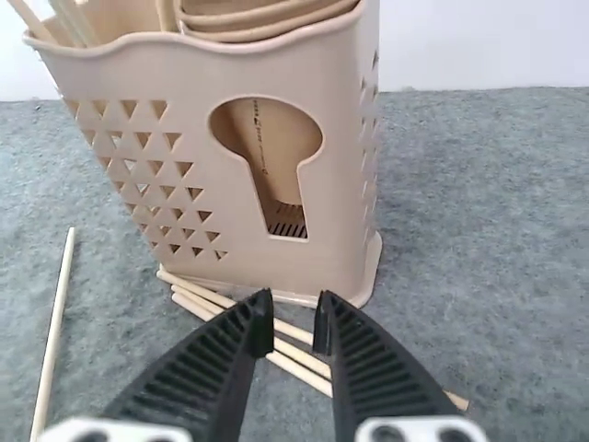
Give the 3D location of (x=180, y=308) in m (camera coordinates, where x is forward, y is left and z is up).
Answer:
(0.245, 0.072, -0.051)

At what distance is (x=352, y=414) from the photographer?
82 millimetres

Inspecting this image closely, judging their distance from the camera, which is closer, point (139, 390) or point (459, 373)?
point (139, 390)

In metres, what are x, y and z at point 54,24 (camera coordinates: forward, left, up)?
(0.188, 0.113, 0.090)

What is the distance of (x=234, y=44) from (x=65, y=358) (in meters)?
0.196

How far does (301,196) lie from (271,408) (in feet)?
0.335

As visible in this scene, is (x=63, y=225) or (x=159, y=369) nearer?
(x=159, y=369)

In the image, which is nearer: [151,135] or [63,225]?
[151,135]

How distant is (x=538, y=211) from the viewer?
0.267 m

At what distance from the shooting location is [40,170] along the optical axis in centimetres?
39.7

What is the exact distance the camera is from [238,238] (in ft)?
0.720

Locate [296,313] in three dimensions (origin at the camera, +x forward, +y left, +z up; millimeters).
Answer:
(233, 4, -51)

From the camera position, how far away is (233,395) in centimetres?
9.3

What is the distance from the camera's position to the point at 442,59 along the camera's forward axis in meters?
0.420

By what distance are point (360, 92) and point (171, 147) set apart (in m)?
0.088

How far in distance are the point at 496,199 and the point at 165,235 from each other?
8.42 inches

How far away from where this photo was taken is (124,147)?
197mm

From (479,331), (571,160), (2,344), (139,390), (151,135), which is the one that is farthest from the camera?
(571,160)

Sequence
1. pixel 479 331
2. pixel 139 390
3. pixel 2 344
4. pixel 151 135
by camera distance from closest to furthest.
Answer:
pixel 139 390, pixel 151 135, pixel 479 331, pixel 2 344

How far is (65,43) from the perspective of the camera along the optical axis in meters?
0.192

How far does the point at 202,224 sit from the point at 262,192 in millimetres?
41

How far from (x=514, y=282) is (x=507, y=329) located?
3.1 cm

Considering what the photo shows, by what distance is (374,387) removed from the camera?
8.9 centimetres
